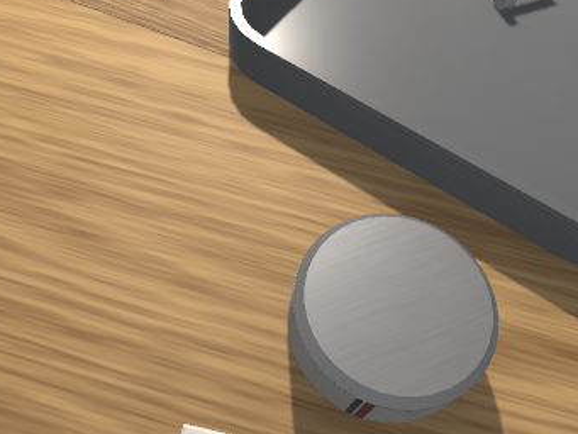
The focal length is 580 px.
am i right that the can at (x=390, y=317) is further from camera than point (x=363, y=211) No
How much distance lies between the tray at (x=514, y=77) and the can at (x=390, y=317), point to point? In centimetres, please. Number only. 19.3
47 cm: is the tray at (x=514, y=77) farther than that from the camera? No
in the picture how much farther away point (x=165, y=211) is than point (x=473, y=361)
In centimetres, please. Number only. 6.0
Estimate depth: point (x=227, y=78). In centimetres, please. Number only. 33.0
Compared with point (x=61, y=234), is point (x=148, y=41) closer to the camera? No
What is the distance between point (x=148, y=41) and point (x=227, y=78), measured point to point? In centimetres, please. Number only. 5.4
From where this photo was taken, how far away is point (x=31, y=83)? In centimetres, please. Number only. 31.5
